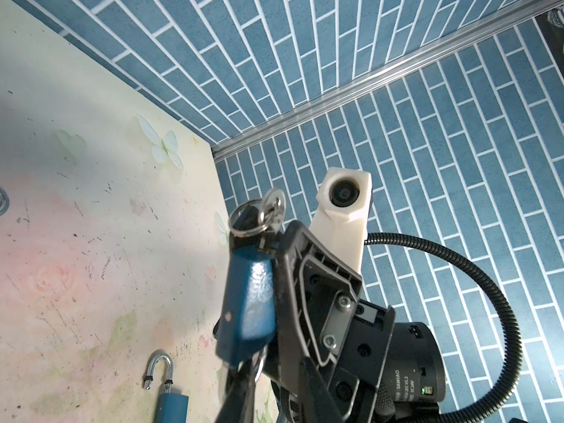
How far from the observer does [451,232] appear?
1.916 feet

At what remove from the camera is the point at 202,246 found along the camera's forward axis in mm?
485

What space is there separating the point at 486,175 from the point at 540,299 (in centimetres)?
27.9

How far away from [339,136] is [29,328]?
2.210 ft

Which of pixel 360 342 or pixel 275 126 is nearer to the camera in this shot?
pixel 360 342

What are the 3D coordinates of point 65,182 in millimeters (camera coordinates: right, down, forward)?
(-245, -31, 265)

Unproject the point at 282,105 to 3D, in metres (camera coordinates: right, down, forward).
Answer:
(0.001, -0.259, 0.651)

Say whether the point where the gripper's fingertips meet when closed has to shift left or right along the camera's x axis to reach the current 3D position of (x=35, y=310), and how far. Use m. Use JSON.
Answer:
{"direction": "left", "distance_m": 0.217}

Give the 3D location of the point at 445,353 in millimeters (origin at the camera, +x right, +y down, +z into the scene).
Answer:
(395, 321, 558)

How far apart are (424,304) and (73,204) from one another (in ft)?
2.316

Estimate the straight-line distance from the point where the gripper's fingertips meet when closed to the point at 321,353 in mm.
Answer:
26

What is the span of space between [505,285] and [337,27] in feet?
2.075

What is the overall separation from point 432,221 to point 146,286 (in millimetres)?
630

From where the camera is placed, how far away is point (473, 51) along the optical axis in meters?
0.613

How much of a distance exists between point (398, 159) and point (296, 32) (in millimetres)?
371

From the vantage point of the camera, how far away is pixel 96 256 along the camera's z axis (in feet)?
0.881

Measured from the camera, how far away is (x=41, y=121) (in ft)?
0.866

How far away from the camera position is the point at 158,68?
16.95 inches

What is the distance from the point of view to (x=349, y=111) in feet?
2.211

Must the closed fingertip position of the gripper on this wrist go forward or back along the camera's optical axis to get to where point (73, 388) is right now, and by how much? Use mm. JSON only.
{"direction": "forward", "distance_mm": 113}

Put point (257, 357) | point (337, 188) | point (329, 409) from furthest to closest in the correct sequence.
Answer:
point (337, 188), point (257, 357), point (329, 409)

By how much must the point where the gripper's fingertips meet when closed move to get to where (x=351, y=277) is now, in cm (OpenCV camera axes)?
(4.1, -2.4, 3.8)

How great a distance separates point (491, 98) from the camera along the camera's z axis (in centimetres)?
59.4

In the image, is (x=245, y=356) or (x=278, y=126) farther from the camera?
(x=278, y=126)

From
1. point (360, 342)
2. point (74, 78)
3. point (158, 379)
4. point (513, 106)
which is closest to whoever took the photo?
point (360, 342)

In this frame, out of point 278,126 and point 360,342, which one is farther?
point 278,126

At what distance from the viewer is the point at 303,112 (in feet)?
2.247
